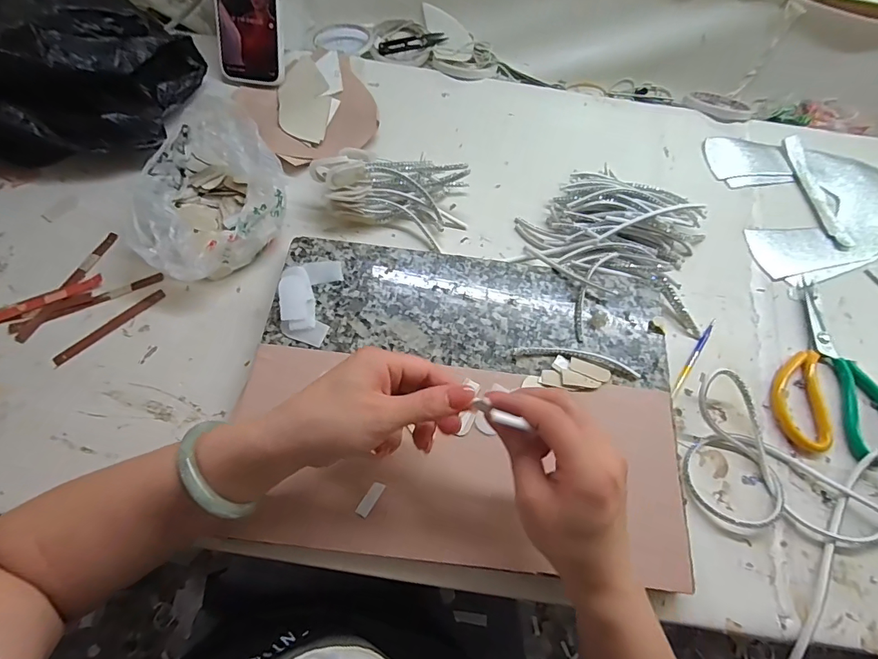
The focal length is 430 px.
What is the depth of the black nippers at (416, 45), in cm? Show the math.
Edges: (377, 49), (447, 38)
True size ≈ 10.2 cm
Size in pixels = √((447 - 377)² + (49 - 38)²) = 71 px
Distance from the camera = focal length × true size / size in pixels = 430 × 10.2 / 71 = 61.8 cm
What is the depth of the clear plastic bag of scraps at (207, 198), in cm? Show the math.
Edges: (207, 94), (207, 280)
True size ≈ 19.1 cm
Size in pixels = 280 - 94 = 186 px
Distance from the camera = focal length × true size / size in pixels = 430 × 19.1 / 186 = 44.2 cm
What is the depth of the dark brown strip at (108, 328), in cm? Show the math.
Edges: (54, 363), (163, 291)
True size ≈ 12.6 cm
Size in pixels = √((163 - 54)² + (363 - 291)²) = 131 px
Distance from the camera = focal length × true size / size in pixels = 430 × 12.6 / 131 = 41.4 cm
